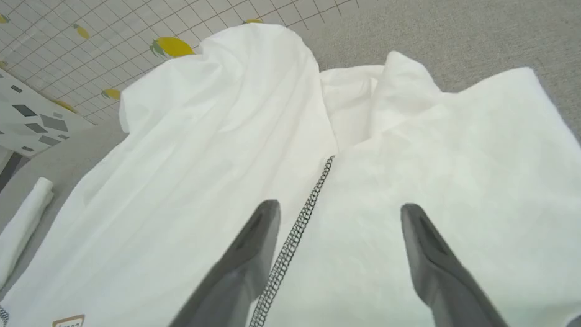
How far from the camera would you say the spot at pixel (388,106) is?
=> ~7.8 in.
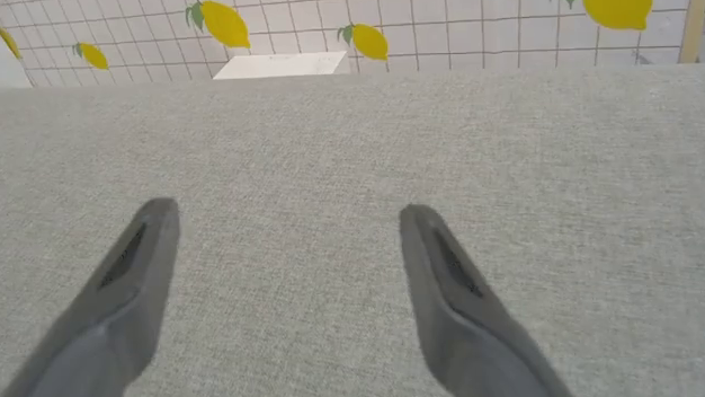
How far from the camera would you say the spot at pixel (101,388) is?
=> ~3.1 in.
